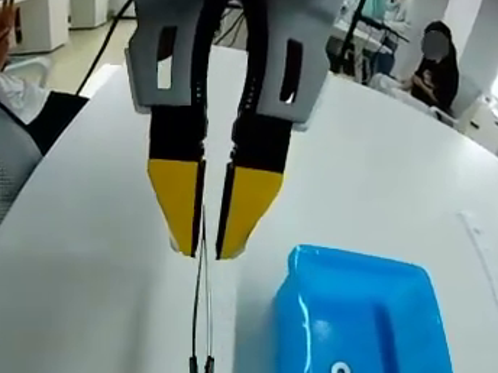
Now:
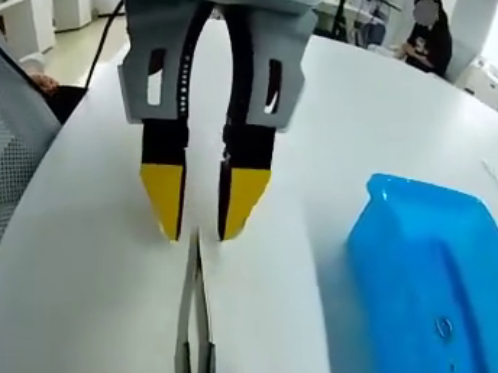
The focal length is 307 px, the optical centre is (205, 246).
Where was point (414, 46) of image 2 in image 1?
[422, 79]
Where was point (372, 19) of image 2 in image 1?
[381, 48]
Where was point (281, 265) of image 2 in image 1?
[204, 318]
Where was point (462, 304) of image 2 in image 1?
[388, 368]
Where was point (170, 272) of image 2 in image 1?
[107, 314]
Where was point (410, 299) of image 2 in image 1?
[299, 372]
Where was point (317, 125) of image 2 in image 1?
hidden
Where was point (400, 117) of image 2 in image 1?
[375, 165]
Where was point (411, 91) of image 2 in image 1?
[398, 134]
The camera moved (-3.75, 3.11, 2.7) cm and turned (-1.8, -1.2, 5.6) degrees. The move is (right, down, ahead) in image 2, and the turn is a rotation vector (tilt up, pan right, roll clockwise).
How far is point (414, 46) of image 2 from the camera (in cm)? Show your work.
Same point in image 1: (422, 79)
Lens distortion: too large to triangulate
Depth ≈ 139.6 cm
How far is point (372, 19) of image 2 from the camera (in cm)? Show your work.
Same point in image 1: (381, 48)
Lens distortion: too large to triangulate
Depth ≈ 146.5 cm
